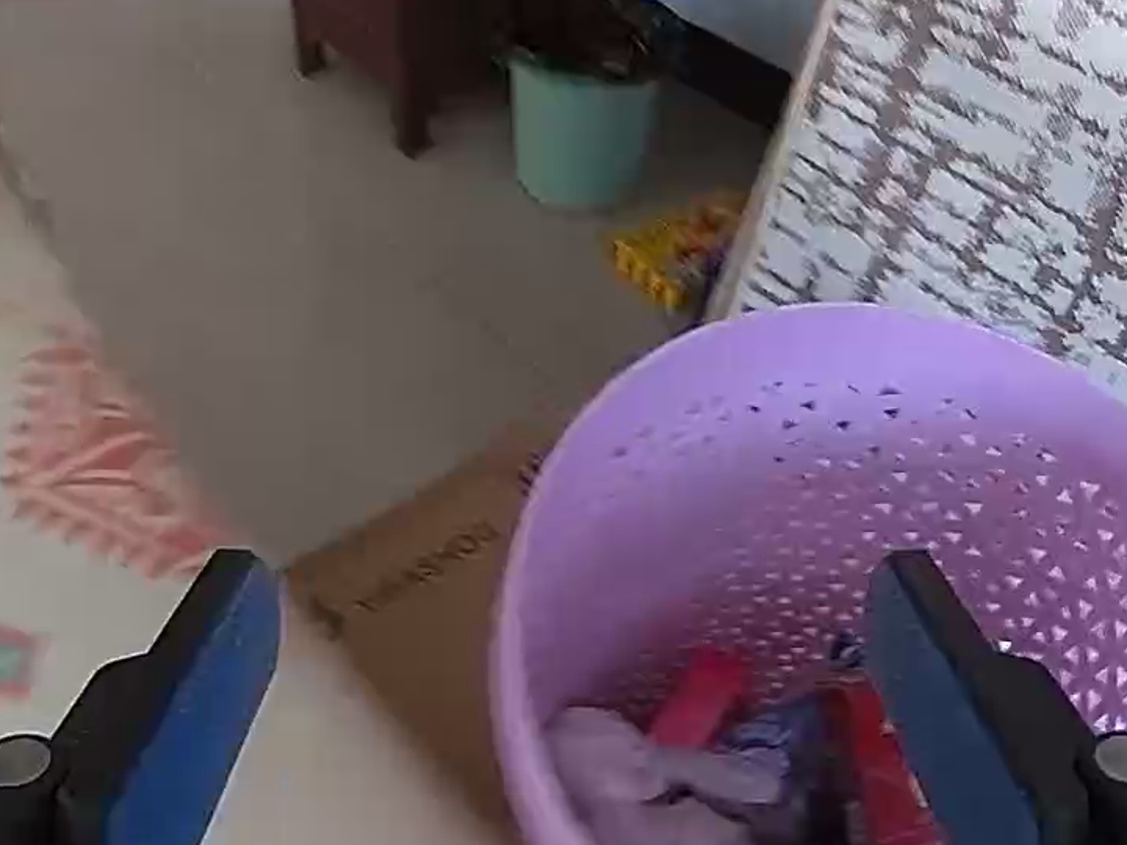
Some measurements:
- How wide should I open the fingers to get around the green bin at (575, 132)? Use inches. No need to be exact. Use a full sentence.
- The real width of the green bin at (575, 132) is roughly 8 in.
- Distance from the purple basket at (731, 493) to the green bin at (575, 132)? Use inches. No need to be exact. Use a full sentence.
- In the real scene, the green bin at (575, 132) and the purple basket at (731, 493) are separated by 43 in, point to point.
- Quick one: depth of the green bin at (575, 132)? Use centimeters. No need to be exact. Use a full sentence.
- The green bin at (575, 132) has a depth from the camera of 137 cm.
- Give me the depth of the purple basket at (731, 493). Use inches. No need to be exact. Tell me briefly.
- The purple basket at (731, 493) sits 12 in from the camera.
